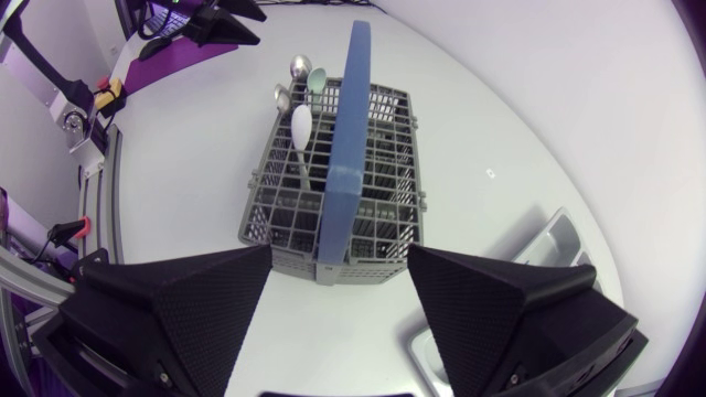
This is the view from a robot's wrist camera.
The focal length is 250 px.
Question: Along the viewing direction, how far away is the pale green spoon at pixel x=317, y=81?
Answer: about 28.2 cm

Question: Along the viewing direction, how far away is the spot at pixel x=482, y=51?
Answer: about 54.1 cm

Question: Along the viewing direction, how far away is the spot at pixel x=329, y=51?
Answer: about 55.5 cm

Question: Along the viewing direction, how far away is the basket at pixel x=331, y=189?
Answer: about 11.0 cm

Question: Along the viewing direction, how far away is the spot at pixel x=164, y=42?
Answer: about 53.7 cm

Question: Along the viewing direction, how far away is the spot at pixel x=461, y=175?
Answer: about 39.2 cm

